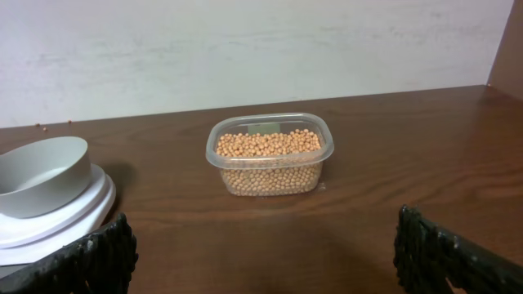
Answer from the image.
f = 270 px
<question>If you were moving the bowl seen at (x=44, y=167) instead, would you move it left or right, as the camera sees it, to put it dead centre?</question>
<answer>Right</answer>
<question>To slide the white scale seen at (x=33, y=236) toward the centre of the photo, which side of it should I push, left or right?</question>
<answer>Left</answer>
